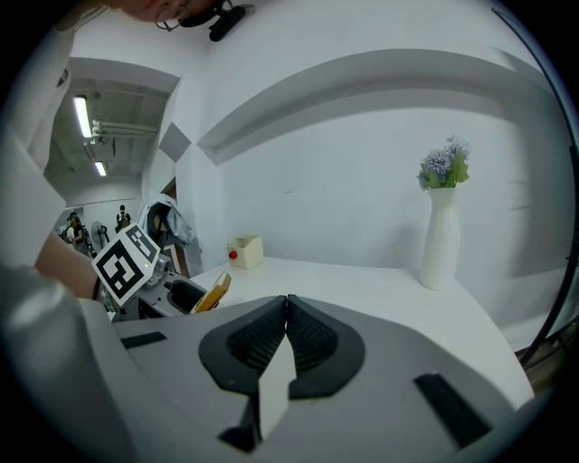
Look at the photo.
Given the calculator at [213, 293] and the spot at [296, 244], the farther one from the lens is the spot at [296, 244].
The picture puts the spot at [383, 273] at a depth of 0.363m.
The camera depth at the spot at [216, 265] is 0.933m.
